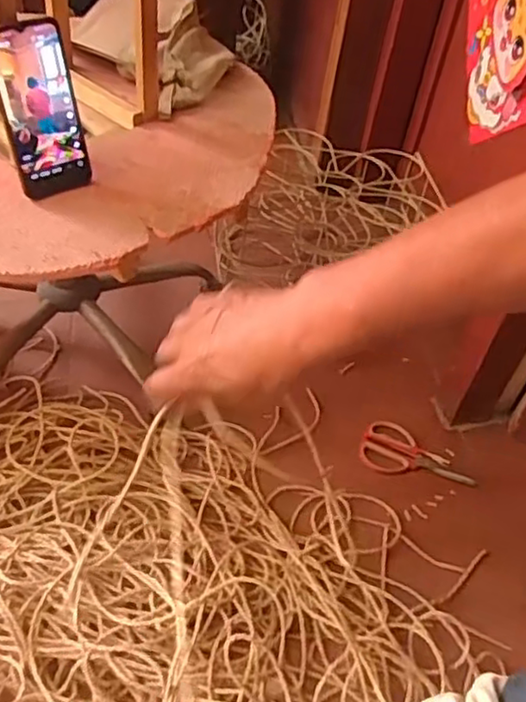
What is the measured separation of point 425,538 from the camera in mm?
903

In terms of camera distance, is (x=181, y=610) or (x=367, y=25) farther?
(x=367, y=25)

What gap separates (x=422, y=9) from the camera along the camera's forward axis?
4.142 feet

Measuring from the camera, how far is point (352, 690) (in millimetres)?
752

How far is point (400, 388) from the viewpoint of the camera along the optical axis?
1.065 meters

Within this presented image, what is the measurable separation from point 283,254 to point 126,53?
48.8 cm

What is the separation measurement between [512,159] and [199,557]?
2.284 ft

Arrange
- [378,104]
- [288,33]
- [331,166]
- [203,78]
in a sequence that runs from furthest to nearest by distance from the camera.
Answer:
[288,33] → [378,104] → [331,166] → [203,78]

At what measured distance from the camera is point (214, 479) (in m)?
0.891

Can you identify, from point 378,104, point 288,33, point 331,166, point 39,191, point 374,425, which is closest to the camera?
point 39,191

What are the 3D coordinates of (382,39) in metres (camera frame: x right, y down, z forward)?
(0.231, -0.609, 1.292)

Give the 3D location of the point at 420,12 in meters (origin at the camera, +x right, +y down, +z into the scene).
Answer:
(0.298, -0.646, 1.265)

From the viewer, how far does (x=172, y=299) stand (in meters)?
1.186

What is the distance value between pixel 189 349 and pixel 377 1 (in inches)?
40.16

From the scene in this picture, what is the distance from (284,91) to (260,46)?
0.797ft

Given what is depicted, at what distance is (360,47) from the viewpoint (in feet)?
4.230

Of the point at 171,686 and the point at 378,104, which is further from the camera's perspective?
the point at 378,104

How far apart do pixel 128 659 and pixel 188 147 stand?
573 millimetres

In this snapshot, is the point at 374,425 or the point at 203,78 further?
the point at 374,425

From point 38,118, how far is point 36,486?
0.466 m

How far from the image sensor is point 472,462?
3.265 ft

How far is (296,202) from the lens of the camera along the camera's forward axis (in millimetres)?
1214

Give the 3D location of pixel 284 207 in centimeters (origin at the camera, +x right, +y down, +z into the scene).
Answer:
(3.9, -26.6, 122.1)
